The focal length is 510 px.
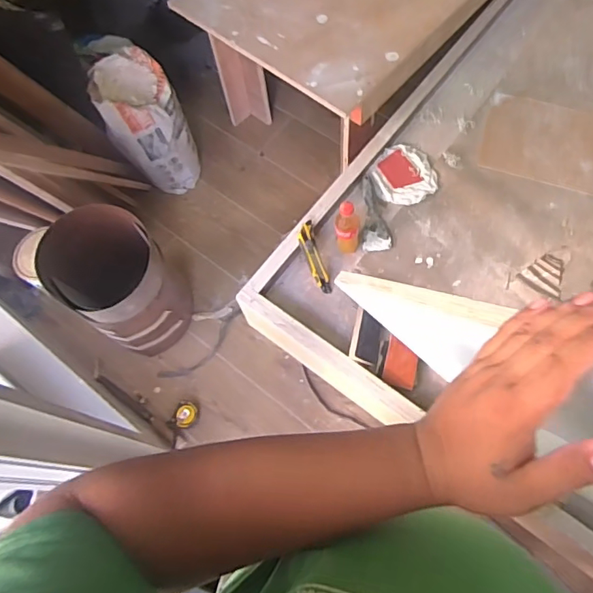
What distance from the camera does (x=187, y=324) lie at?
154.7 cm

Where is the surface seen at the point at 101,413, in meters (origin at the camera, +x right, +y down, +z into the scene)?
(-0.470, 0.276, 1.357)

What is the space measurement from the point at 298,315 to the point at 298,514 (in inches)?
32.16

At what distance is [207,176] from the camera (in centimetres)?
173.5

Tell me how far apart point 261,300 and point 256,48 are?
2.071ft

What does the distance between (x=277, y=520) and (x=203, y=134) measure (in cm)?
161.9

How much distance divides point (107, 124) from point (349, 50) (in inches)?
27.90

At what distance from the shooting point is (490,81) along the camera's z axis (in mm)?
1367

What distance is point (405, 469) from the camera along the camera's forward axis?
35.1 centimetres

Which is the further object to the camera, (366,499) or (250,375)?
(250,375)

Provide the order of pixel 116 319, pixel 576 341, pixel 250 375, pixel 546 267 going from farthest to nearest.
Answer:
pixel 250 375 > pixel 116 319 > pixel 546 267 > pixel 576 341

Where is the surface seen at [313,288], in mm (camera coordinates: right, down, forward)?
(42, -22, 1191)

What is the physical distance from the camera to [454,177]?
4.103 feet

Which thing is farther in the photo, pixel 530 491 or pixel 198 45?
pixel 198 45

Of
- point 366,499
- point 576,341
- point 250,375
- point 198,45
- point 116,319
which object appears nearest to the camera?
point 576,341

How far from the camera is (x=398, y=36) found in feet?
3.933

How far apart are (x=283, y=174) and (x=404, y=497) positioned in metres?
1.482

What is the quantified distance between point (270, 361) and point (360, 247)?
48.0 cm

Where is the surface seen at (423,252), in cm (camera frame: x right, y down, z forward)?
(30.7, -10.8, 120.0)

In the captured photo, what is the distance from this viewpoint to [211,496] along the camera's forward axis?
14.11 inches

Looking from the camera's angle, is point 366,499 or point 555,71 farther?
point 555,71

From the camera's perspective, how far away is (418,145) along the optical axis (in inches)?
50.43

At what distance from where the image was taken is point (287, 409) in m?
1.462
